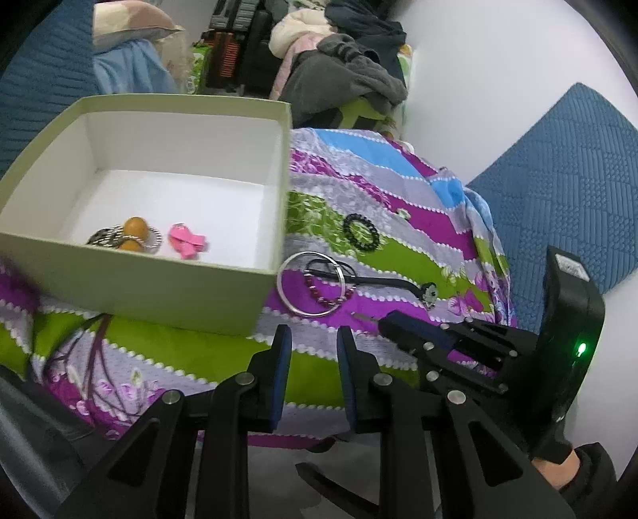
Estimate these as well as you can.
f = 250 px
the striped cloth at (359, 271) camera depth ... 26.5 cm
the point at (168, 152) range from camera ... 21.0 cm
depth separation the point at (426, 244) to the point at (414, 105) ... 39.1 cm
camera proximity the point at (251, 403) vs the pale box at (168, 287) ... The point at (251, 403)
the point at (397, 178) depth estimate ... 39.3 cm
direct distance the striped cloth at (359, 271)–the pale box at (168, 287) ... 20.1 cm
